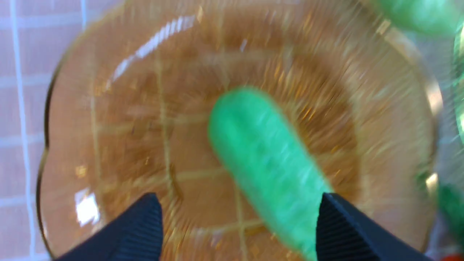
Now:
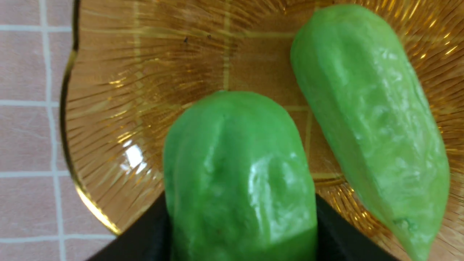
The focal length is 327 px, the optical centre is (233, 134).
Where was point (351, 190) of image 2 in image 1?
hidden
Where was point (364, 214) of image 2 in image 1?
hidden
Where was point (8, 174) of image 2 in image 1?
out of view
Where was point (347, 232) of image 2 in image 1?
on the gripper
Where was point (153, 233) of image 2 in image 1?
on the gripper
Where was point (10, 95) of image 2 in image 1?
out of view
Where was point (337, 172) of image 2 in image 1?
hidden
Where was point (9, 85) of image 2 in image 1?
out of view
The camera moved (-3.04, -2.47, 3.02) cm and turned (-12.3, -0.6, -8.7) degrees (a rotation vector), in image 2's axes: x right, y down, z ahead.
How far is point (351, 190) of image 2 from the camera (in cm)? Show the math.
Match in image 1: hidden, so can't triangulate
Estimated depth ≈ 18.7 cm
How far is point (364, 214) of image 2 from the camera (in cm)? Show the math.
Match in image 1: hidden, so can't triangulate
Estimated depth ≈ 18.9 cm
